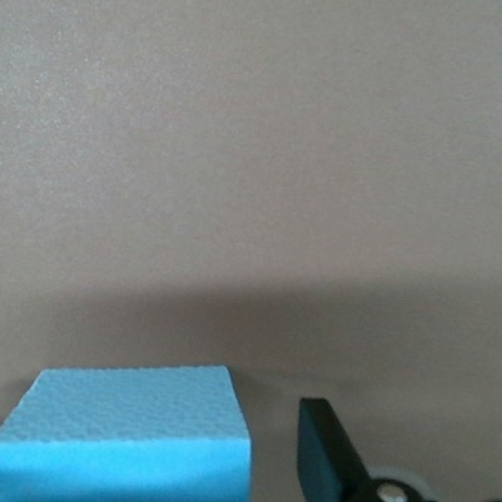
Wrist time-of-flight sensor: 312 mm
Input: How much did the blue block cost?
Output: I can't tell its price from a photo.
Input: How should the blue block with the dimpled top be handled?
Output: Grip it gently by its sides, as it looks like foam and could dent.
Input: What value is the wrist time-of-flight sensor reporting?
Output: 312 mm
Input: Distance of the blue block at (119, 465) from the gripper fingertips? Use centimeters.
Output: 4.4
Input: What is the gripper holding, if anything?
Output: Nothing, as far as can be seen
